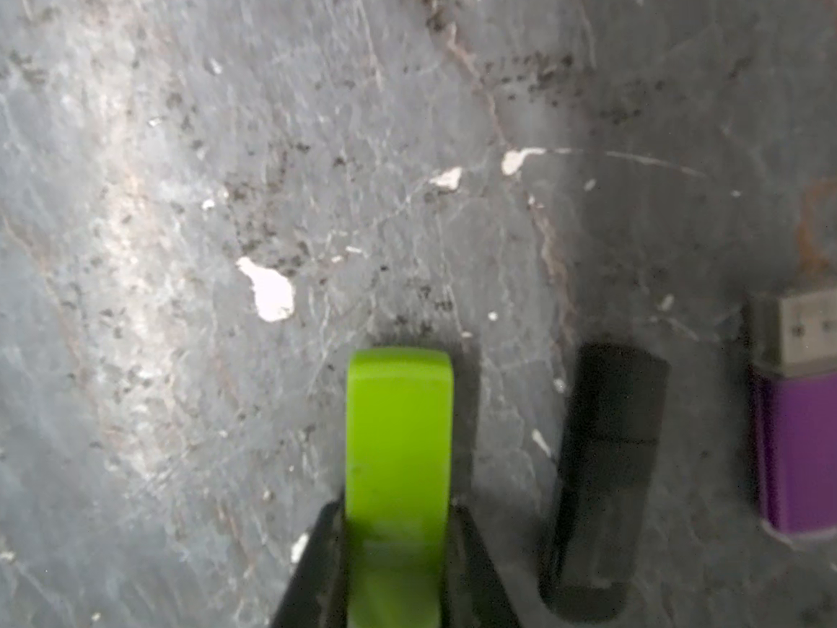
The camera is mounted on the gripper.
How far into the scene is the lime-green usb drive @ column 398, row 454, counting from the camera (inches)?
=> About 3.4 inches from the camera.
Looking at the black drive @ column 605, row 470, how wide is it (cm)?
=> 1.7 centimeters or so.
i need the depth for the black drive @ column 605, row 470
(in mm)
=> Looks like 91 millimeters.
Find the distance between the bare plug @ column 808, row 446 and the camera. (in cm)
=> About 9.3 centimeters from the camera.
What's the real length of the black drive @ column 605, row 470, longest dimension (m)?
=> Around 0.054 meters, longest side.
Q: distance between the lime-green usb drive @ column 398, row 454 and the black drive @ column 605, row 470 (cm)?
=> Around 3.9 centimeters, point to point.
